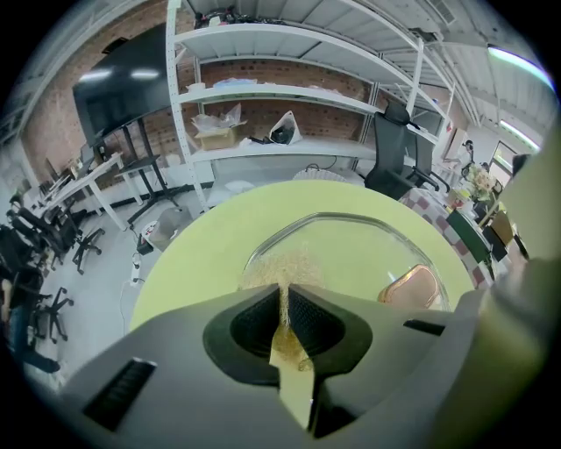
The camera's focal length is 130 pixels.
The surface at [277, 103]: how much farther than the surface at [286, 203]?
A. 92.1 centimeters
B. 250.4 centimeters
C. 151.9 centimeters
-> A. 92.1 centimeters
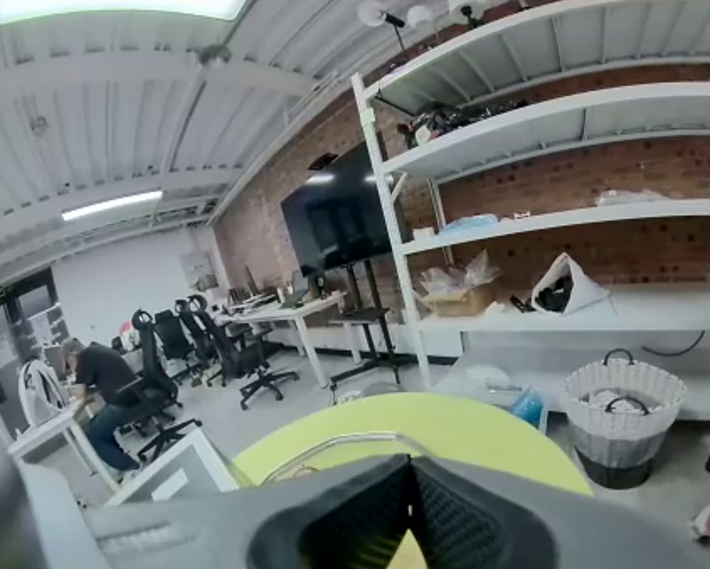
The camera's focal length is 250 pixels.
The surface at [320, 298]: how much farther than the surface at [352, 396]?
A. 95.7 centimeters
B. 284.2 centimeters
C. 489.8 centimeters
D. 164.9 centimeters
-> A. 95.7 centimeters
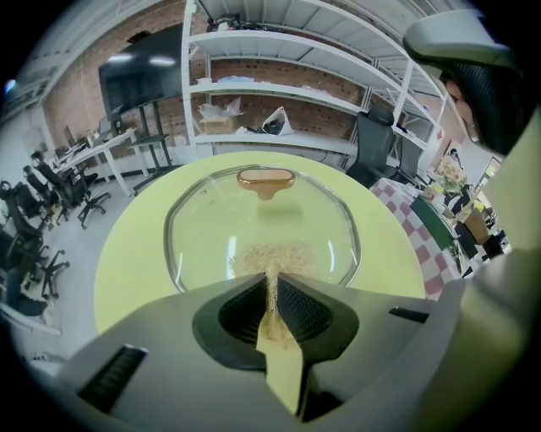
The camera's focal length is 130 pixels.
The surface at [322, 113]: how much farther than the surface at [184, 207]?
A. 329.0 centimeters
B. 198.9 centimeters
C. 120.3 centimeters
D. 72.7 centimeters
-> C. 120.3 centimeters
